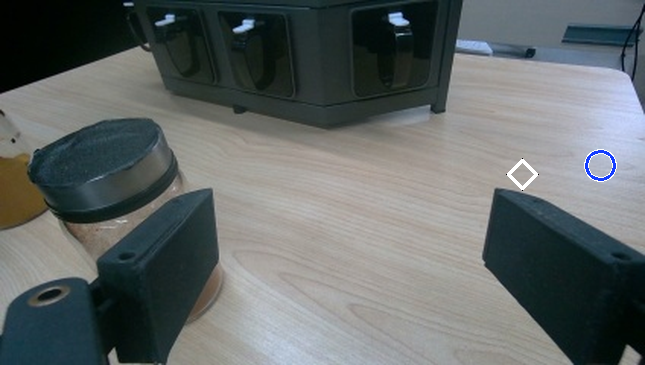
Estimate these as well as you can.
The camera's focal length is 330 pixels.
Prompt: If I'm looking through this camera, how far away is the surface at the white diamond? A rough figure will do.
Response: Seen from the camera, the surface at the white diamond lies at a depth of 268mm.

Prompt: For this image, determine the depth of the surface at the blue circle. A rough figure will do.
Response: The surface at the blue circle sits 271mm from the camera.

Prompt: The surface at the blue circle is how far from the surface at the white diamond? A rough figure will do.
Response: Straight-line distance, the surface at the white diamond to the surface at the blue circle: 67mm.

